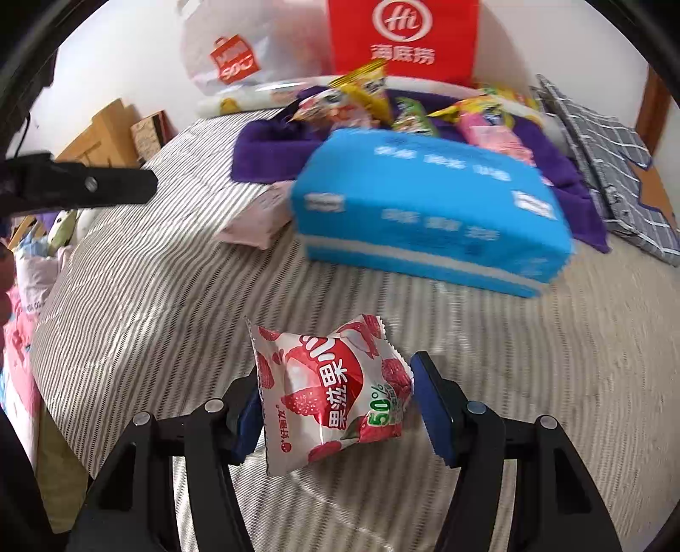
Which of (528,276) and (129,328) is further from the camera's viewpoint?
(129,328)

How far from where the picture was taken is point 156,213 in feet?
0.740

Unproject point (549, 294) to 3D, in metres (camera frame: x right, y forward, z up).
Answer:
(0.145, 0.145, -0.004)

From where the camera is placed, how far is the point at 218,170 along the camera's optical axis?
25.4 cm

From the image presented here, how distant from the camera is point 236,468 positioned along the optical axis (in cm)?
10.4

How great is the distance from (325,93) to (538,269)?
0.231 metres

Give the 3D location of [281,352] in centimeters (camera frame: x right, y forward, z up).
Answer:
(-2.5, 9.8, -2.5)

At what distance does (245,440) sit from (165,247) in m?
0.198

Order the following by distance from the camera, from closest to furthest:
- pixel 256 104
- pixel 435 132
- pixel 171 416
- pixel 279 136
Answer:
1. pixel 171 416
2. pixel 435 132
3. pixel 279 136
4. pixel 256 104

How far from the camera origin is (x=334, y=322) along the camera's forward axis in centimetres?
14.5

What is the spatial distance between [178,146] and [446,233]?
44.6 centimetres

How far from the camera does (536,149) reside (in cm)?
22.4

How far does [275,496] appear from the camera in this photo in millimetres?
96

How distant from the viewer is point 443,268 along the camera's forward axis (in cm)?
14.3

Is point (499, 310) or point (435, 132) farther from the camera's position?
point (435, 132)

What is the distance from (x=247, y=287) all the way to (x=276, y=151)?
0.122 metres

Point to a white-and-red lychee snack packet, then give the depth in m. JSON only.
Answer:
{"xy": [327, 390], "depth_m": 0.089}

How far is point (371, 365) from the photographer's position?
4.02 inches
